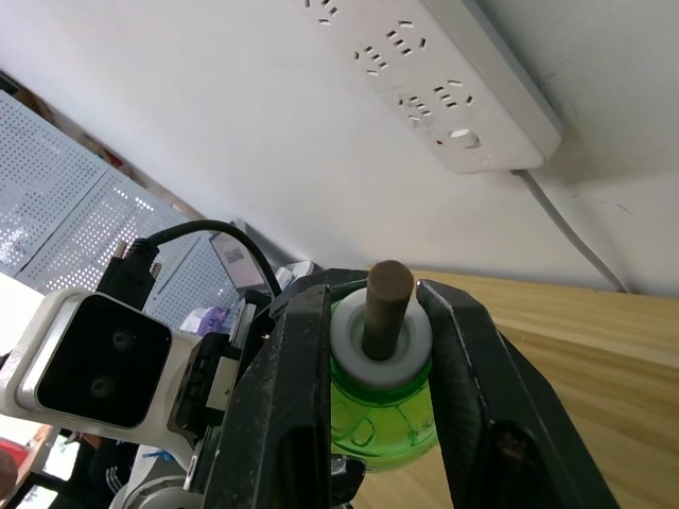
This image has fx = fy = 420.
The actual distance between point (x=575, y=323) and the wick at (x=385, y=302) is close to 0.359 meters.
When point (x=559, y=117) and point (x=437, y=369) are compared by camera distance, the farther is point (x=559, y=117).
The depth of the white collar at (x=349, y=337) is 0.085 meters.
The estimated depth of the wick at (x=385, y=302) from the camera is 0.070 meters.
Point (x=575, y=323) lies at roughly 0.363 meters from the camera.
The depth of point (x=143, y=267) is 0.190 meters.
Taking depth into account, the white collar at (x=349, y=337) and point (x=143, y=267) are 0.141 meters apart.
